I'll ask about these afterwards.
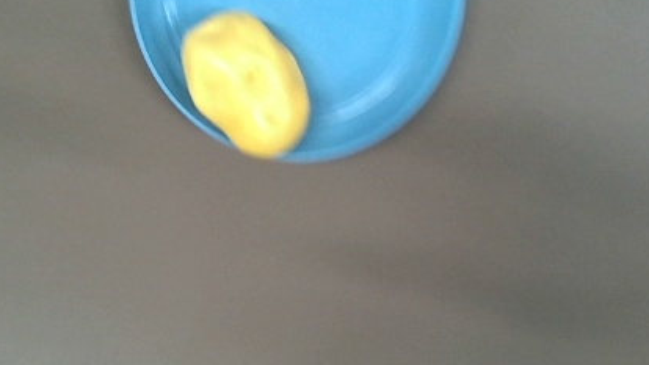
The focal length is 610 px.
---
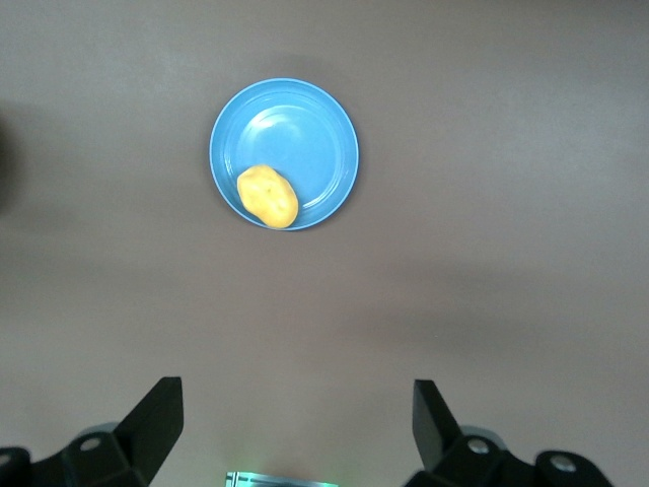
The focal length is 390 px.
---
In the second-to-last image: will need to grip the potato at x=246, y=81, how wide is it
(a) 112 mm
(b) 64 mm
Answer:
b
